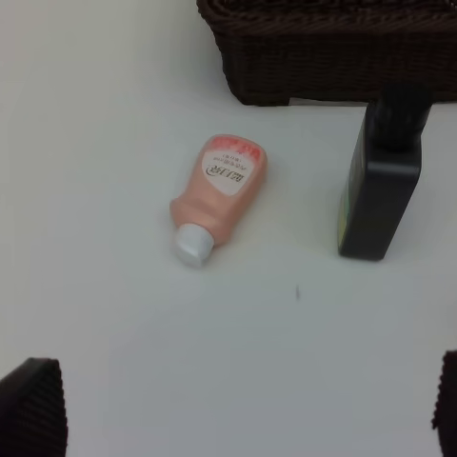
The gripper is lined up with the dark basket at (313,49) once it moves 6.2 cm to the right and 2.8 cm up.
